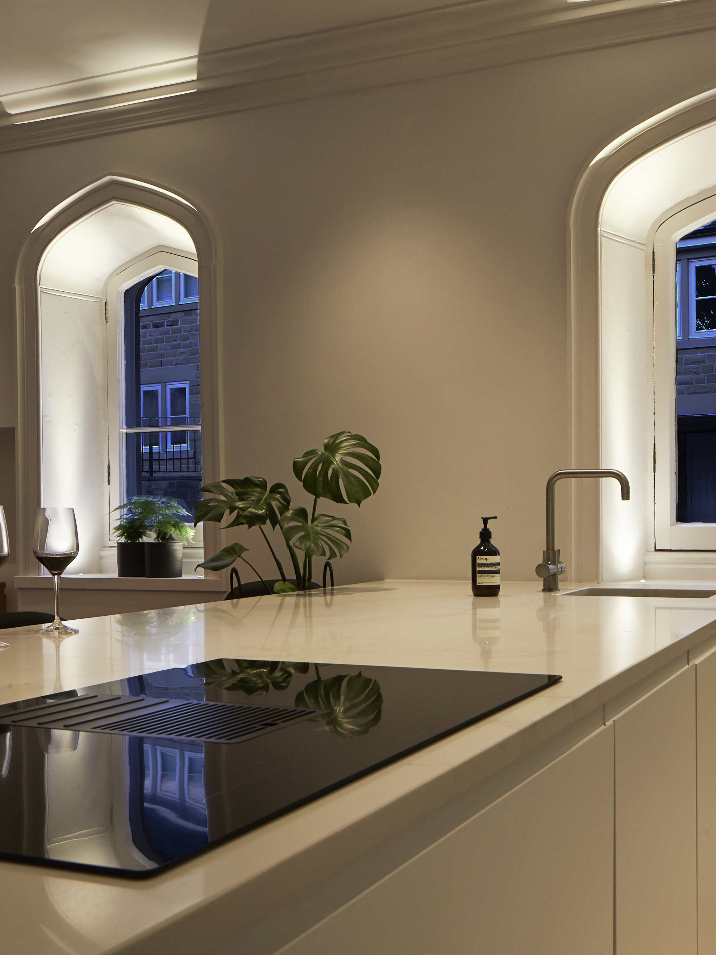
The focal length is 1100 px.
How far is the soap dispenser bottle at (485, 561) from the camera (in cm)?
271.5
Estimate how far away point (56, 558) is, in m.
1.769
